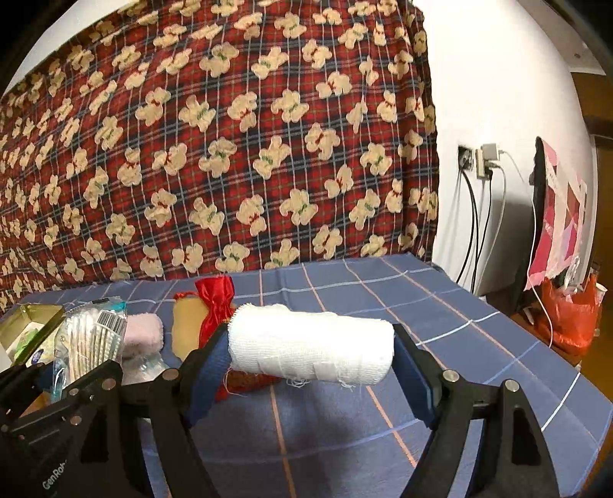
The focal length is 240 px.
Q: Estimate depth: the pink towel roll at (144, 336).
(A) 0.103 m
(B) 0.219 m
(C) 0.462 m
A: (B) 0.219 m
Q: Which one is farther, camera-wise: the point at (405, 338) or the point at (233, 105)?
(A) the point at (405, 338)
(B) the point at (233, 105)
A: (B) the point at (233, 105)
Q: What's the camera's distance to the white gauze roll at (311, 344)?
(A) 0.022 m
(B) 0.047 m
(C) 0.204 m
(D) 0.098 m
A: (D) 0.098 m
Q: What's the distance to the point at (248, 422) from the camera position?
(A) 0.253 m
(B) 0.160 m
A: (B) 0.160 m
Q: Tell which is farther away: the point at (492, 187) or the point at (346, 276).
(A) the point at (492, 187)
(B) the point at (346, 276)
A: (A) the point at (492, 187)
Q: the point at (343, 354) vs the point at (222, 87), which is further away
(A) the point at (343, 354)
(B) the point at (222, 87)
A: (B) the point at (222, 87)
